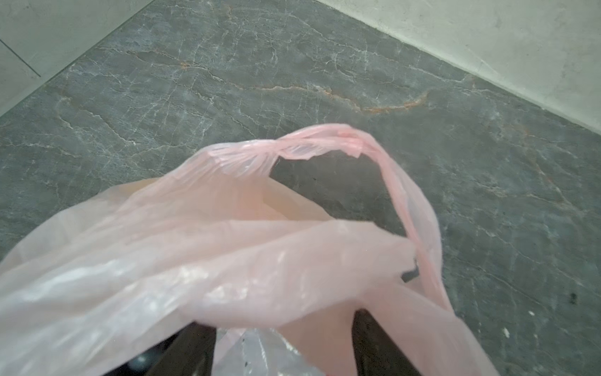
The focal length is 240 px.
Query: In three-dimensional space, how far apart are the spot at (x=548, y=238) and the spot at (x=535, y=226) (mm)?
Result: 12
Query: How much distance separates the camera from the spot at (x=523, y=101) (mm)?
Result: 271
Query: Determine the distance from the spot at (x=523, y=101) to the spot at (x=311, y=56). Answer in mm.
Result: 234
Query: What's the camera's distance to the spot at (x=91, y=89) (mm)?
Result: 235
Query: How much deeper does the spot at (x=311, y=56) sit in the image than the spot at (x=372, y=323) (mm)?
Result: 184
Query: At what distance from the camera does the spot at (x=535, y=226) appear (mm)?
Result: 221
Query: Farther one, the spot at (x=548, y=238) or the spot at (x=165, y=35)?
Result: spot at (x=165, y=35)
